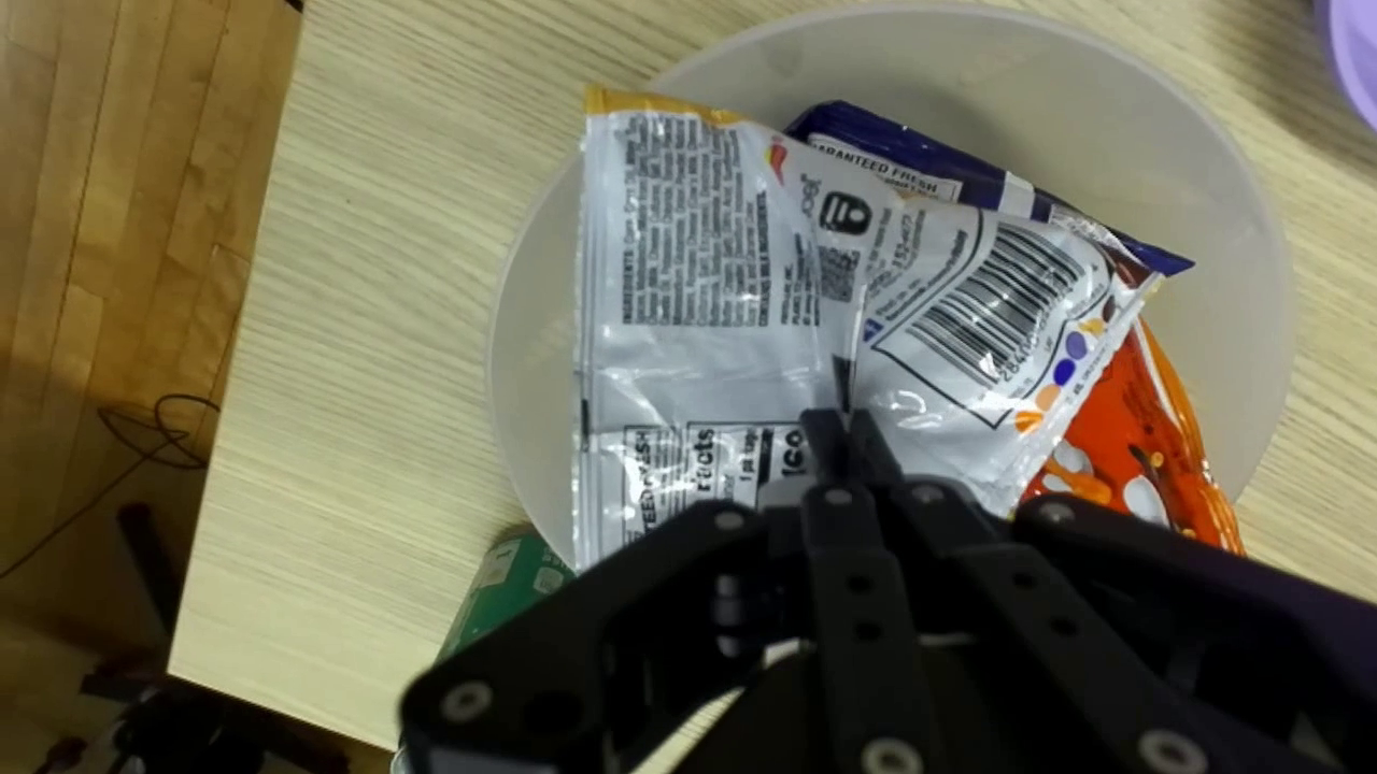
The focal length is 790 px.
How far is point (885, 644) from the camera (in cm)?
8.4
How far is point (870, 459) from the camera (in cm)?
13.9
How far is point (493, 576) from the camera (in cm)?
31.8
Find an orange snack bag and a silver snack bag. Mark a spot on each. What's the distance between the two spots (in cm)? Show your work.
Orange snack bag: pixel (1143, 441), depth ≈ 19.8 cm
Silver snack bag: pixel (699, 372), depth ≈ 16.1 cm
Difference in the image plane ≈ 11.3 cm
Depth difference = 19.8 − 16.1 = 3.7 cm
Straight-line distance = √(difference in the image plane² + depth difference²) = √(11.3² + 3.7²) = 11.9 cm
